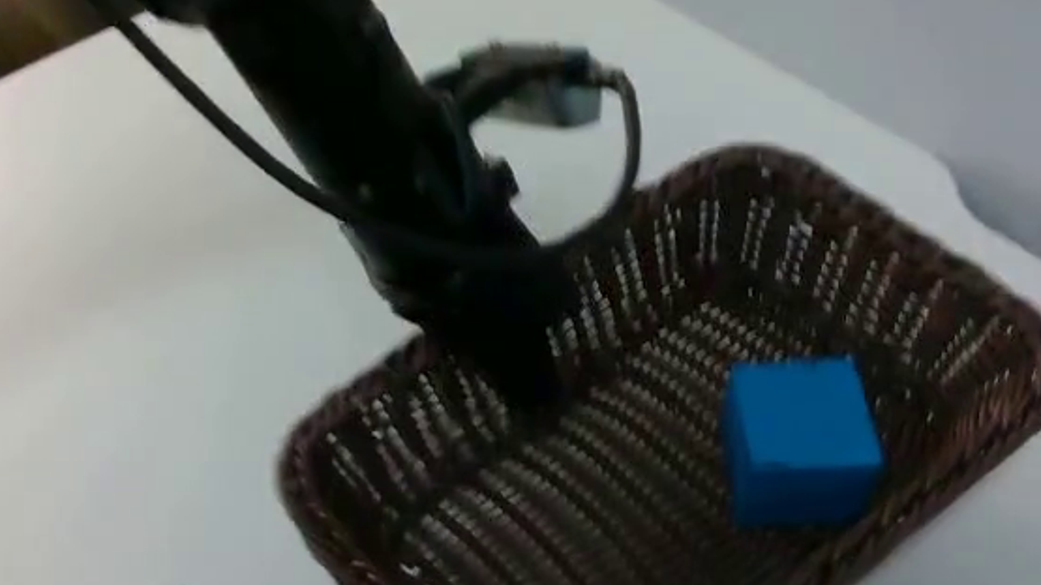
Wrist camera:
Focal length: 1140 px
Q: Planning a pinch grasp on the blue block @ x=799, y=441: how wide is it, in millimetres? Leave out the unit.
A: 64
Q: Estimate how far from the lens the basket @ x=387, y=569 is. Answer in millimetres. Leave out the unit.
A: 483
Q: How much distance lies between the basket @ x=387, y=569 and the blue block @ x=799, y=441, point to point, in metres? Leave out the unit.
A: 0.183
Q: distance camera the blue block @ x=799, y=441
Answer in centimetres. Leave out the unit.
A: 48.7
